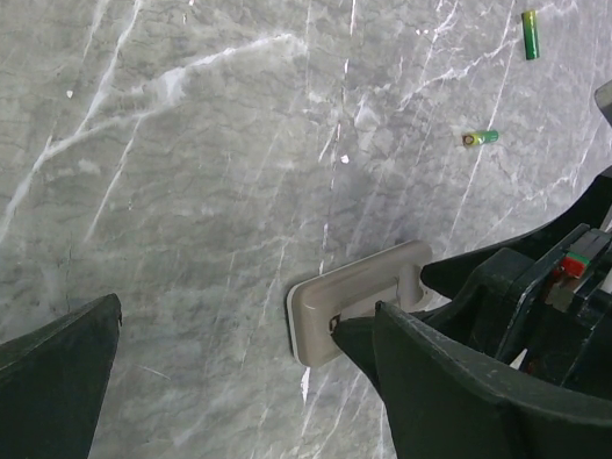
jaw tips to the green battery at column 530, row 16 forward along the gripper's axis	36.2 cm.
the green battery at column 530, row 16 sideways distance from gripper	25.0 cm right.
